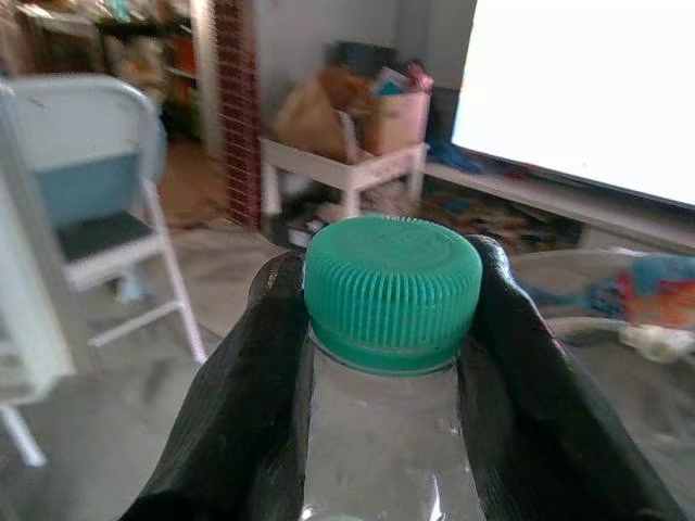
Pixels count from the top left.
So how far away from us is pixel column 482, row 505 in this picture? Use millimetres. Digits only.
71

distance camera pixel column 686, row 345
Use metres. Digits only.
0.871

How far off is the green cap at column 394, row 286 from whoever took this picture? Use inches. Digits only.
2.6

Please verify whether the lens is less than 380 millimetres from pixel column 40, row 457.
no

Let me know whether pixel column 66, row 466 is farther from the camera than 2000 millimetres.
no

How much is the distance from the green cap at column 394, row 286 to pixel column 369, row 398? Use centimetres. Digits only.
2.4

